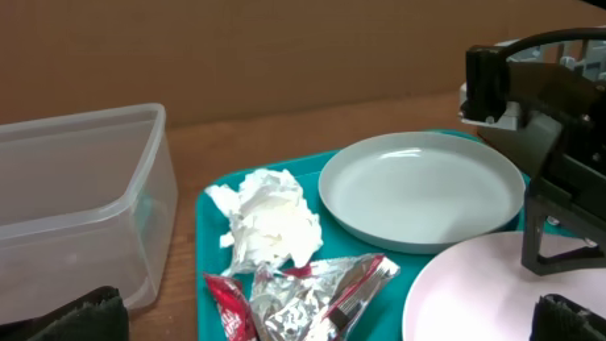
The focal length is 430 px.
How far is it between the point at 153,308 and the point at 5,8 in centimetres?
44.5

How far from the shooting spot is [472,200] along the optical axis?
15.25 inches

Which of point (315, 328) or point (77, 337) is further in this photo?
point (315, 328)

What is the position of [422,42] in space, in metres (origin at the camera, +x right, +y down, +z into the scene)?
(0.168, -0.180, 0.588)

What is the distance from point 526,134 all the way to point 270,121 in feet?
1.07

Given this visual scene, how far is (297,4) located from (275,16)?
3.2cm

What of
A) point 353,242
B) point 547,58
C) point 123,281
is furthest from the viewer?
point 547,58

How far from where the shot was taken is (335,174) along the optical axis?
0.43 metres

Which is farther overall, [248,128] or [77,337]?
[248,128]

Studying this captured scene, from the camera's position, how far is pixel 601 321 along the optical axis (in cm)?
7.4

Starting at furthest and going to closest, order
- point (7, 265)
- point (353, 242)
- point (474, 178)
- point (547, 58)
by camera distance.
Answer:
point (547, 58) → point (474, 178) → point (353, 242) → point (7, 265)

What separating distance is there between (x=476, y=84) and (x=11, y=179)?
1.411 feet

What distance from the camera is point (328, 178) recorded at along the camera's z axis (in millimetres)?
422

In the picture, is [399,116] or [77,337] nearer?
[77,337]

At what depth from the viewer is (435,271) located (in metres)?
0.30

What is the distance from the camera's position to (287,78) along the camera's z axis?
0.60 metres

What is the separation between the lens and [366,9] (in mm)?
562

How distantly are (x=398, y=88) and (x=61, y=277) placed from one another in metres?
0.48

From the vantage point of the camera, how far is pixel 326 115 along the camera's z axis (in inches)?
23.72

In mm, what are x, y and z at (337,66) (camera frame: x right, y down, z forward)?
(50, -147, 597)

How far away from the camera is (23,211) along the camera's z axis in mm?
445

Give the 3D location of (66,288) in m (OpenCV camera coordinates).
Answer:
(-0.160, 0.081, 0.303)

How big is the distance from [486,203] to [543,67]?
157mm
